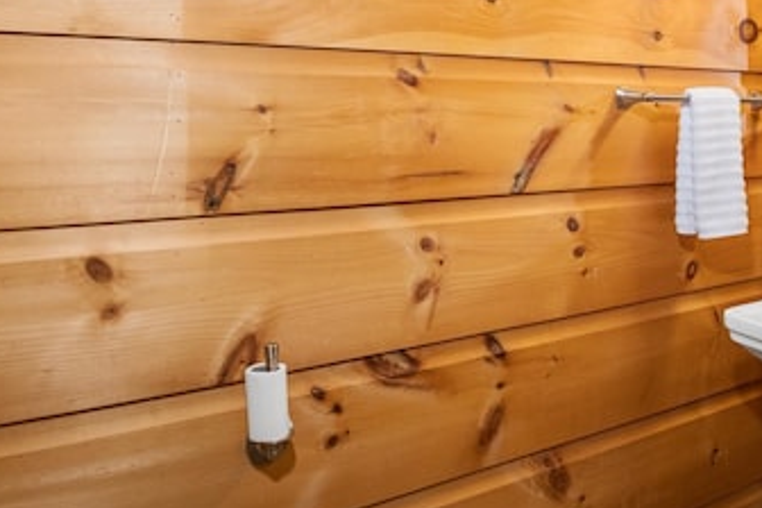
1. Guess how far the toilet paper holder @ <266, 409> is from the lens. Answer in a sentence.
From the viewpoint of this photo, the toilet paper holder @ <266, 409> is 129 cm away.
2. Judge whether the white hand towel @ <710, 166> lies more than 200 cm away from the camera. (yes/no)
No
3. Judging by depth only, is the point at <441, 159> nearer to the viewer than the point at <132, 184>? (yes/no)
No
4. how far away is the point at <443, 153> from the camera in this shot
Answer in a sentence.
The distance between the lens and the point at <443, 153> is 153 cm.
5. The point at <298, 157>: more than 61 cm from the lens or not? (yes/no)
Yes
